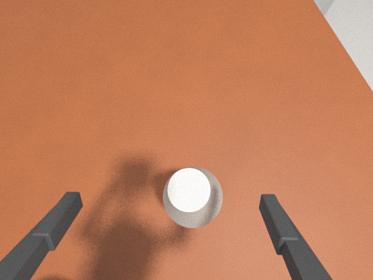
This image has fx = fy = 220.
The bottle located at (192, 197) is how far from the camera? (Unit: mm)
150 mm
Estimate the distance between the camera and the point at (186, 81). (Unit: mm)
368 mm
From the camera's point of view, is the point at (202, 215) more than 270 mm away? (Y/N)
N
